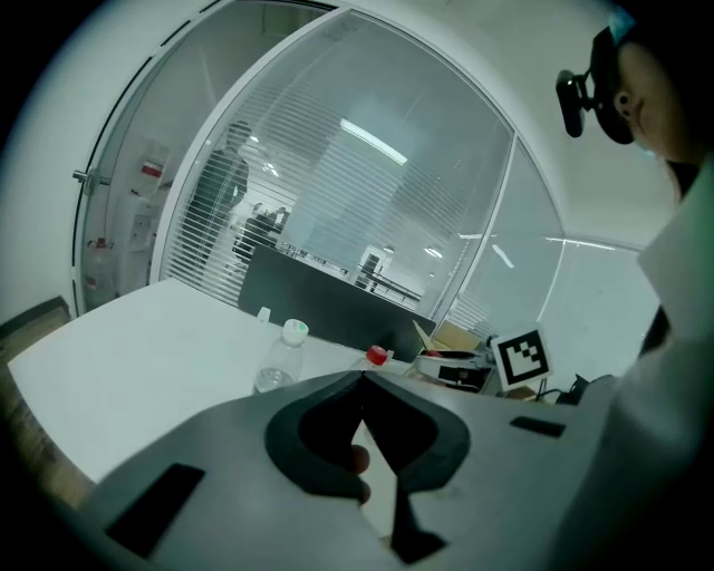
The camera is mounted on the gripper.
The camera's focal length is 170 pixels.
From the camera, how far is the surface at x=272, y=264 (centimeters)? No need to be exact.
About 51 cm.
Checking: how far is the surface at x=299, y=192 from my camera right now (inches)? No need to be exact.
About 21 in.
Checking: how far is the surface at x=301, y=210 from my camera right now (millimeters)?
About 562 mm.
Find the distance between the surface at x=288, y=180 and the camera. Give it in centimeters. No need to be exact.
About 52 cm.
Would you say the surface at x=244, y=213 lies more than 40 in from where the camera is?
No.
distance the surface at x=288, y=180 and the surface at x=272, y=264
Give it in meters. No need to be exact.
About 0.31 m.
